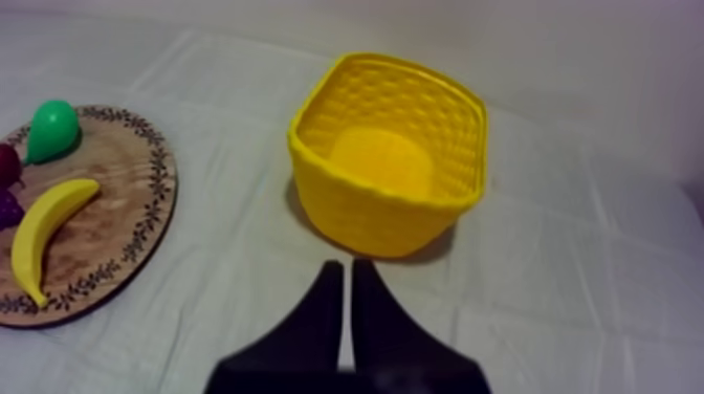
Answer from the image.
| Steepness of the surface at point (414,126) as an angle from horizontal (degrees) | 79° |
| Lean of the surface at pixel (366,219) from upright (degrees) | 7° |
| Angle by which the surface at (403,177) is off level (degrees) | 1° |
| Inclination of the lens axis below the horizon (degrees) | 49° |
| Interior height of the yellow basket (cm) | 10.6 centimeters |
